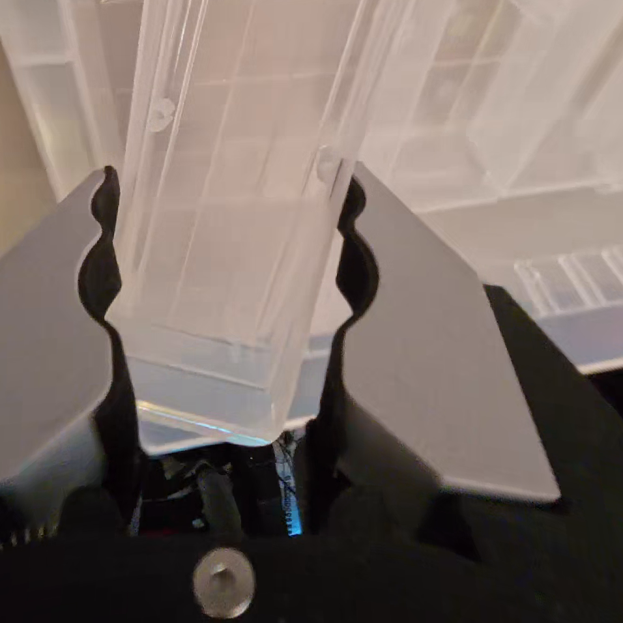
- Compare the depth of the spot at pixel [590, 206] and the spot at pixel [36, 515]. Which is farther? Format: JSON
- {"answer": "spot at pixel [590, 206]"}
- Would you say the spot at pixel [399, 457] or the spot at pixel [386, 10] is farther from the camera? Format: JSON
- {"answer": "spot at pixel [386, 10]"}
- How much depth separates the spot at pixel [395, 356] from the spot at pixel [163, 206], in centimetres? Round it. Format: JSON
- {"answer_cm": 8}
